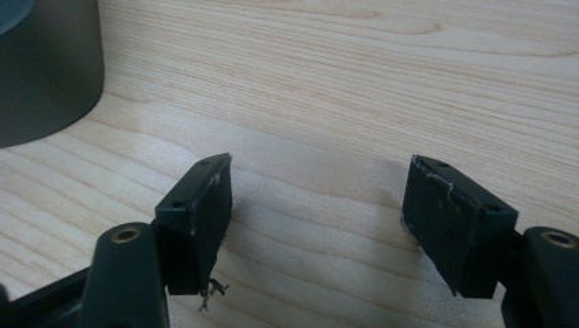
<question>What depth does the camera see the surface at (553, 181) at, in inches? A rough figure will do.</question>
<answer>Somewhere near 5 in.</answer>
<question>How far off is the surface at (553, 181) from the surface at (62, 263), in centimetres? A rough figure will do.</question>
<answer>The distance is about 22 cm.</answer>
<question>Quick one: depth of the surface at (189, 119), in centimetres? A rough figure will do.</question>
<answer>Depth: 16 cm.</answer>
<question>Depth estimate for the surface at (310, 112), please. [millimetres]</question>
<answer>158 mm.</answer>
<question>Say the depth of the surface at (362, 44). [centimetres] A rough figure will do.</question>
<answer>Roughly 18 cm.</answer>
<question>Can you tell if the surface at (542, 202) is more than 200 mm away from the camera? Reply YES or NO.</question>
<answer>NO.</answer>
